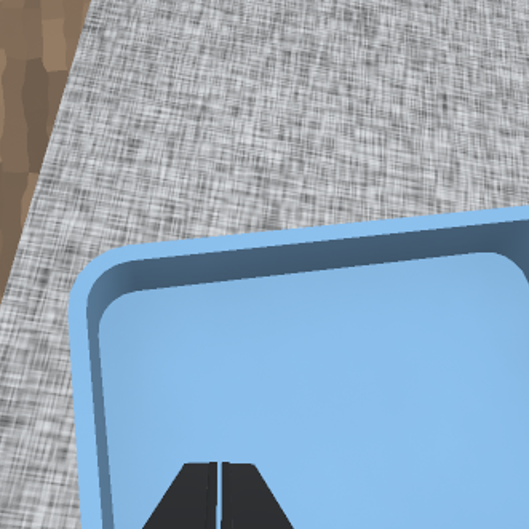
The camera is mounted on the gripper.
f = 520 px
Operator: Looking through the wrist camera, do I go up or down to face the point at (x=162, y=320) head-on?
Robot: Up
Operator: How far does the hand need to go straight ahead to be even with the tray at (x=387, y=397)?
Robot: Approximately 0.106 m
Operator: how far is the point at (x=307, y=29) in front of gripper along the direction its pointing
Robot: Approximately 0.208 m
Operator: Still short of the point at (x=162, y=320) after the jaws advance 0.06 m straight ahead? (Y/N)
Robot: Y
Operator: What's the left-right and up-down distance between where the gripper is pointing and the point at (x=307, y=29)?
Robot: 0.051 m to the right; 0.168 m up
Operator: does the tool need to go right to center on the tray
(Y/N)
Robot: Y
